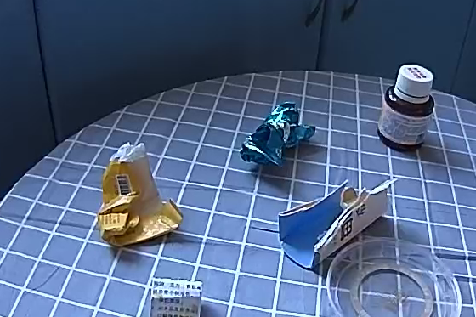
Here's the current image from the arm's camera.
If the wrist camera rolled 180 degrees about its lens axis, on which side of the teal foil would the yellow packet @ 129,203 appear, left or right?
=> right
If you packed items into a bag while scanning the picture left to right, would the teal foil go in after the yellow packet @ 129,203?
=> yes
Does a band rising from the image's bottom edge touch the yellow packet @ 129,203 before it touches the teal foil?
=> yes
